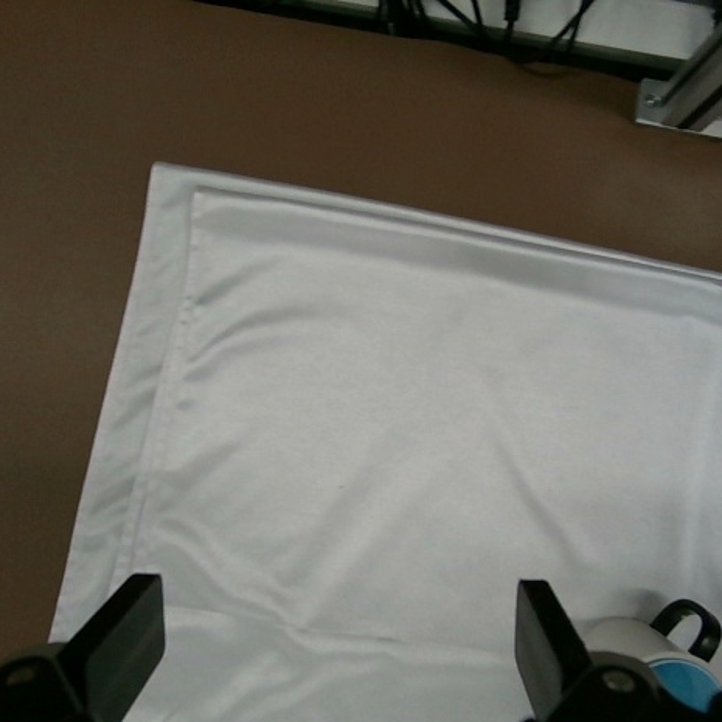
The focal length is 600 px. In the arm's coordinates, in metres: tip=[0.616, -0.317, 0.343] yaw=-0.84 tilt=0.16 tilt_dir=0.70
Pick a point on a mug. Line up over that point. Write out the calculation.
Mug: at (620, 638)
Spot straight below the gripper: (366, 484)
Gap right in the image: about 0.194 m
Gap up in the image: about -0.116 m
Image right, in the arm's axes = (cos(yaw), sin(yaw)) = (cos(-0.84), sin(-0.84)) = (0.667, -0.745)
Image up, in the arm's axes = (-sin(yaw), cos(yaw)) = (0.745, 0.667)
Move = gap right * image right + gap up * image up = 0.194 * (0.667, -0.745) + (-0.116) * (0.745, 0.667) = (0.043, -0.222) m
Target = tip + move = (0.616, -0.317) + (0.043, -0.222) = (0.659, -0.539) m
Length of the move = sqrt(0.043^2 + (-0.222)^2) = 0.226 m
Already lined up (within 0.02 m)? 0.226 >= 0.02, so no
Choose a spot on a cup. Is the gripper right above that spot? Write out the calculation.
Cup: at (688, 680)
Spot straight below the gripper: (366, 484)
Gap right in the image: about 0.216 m
Gap up in the image: about -0.124 m
Image right, in the arm's axes = (cos(yaw), sin(yaw)) = (cos(-0.84), sin(-0.84)) = (0.667, -0.745)
Image up, in the arm's axes = (-sin(yaw), cos(yaw)) = (0.745, 0.667)
Move = gap right * image right + gap up * image up = 0.216 * (0.667, -0.745) + (-0.124) * (0.745, 0.667) = (0.052, -0.244) m
Target = tip + move = (0.616, -0.317) + (0.052, -0.244) = (0.668, -0.561) m
Length of the move = sqrt(0.052^2 + (-0.244)^2) = 0.249 m
Lined up (within 0.02 m)? 0.249 >= 0.02, so no
